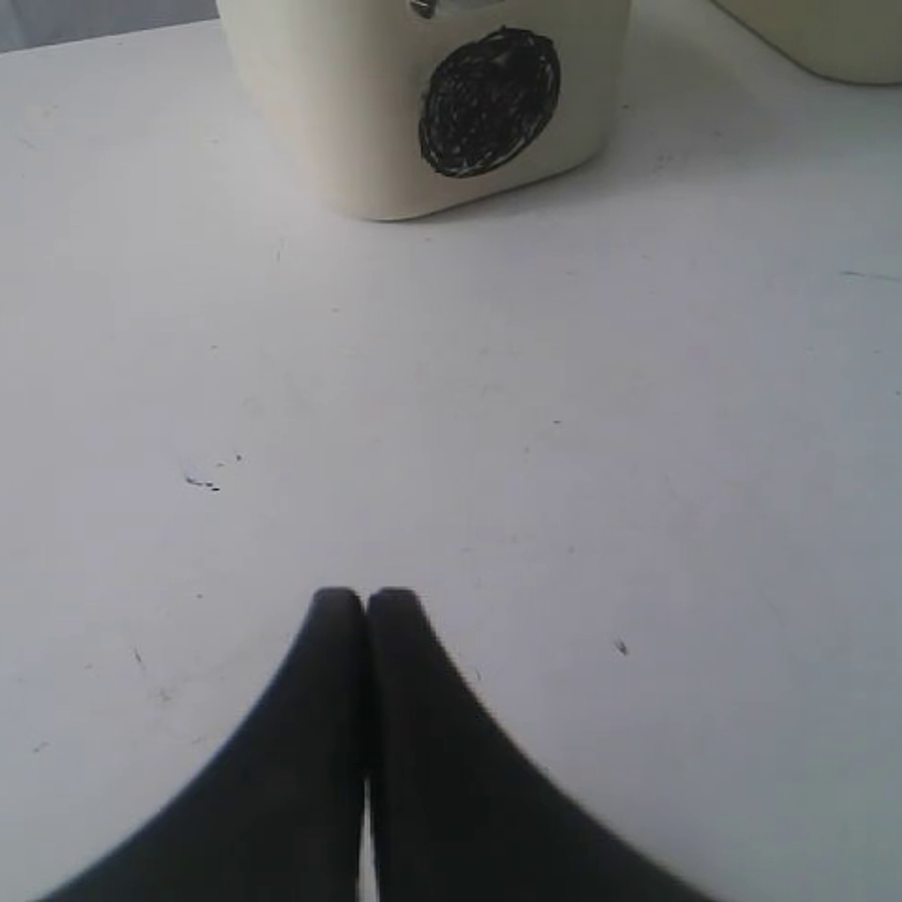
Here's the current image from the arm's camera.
Camera distance of the circle bin near (320, 111) (mm)? Reply in plain English.

That's 381 mm.

Along the gripper frame's vertical axis, how far is the circle bin near (320, 111) from where the gripper points (mm)? Reply in plain English.

That's 53 mm up, gripper frame.

In the photo, does the circle bin near (320, 111) appear to the left of the hand?

Yes

